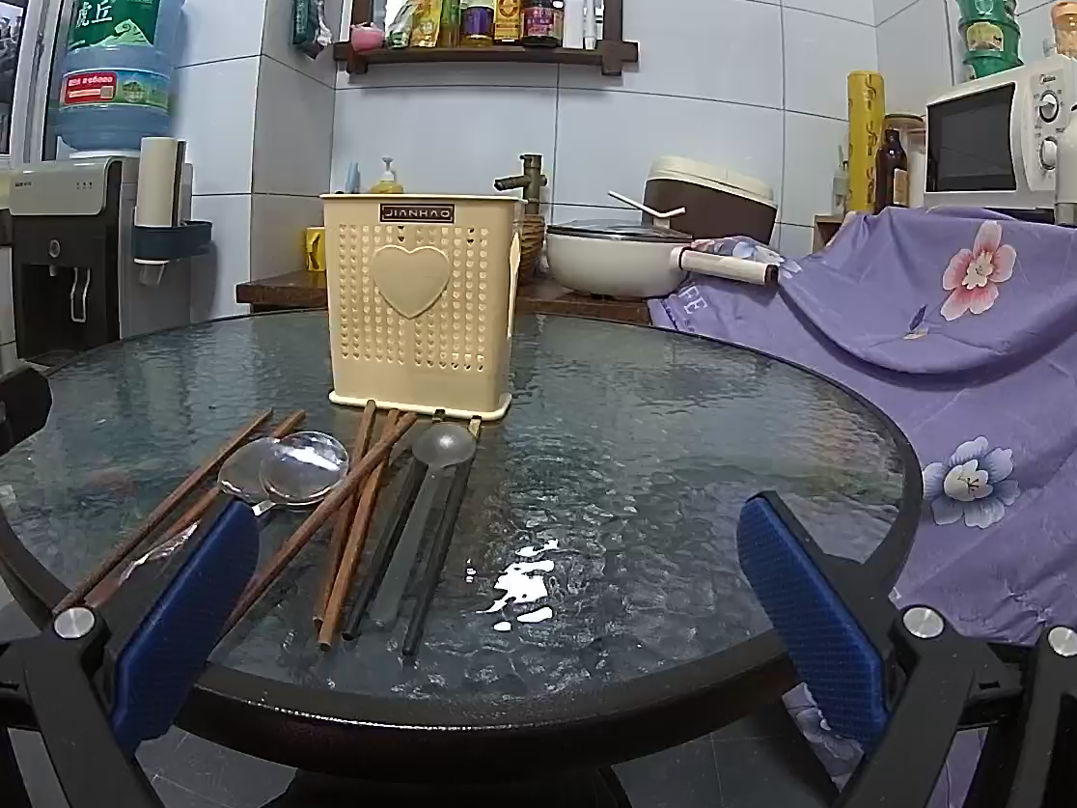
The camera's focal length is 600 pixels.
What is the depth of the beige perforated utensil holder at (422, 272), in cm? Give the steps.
Physical span ≈ 13.4 cm
Opposite edges: (330, 304), (513, 308)
Apparent span = √((513 - 330)² + (308 - 304)²) = 183 px
Depth = focal length · physical span / apparent span = 600 · 13.4 / 183 = 43.9 cm
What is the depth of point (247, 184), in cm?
114.6
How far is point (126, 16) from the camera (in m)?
0.896
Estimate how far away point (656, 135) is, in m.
1.407
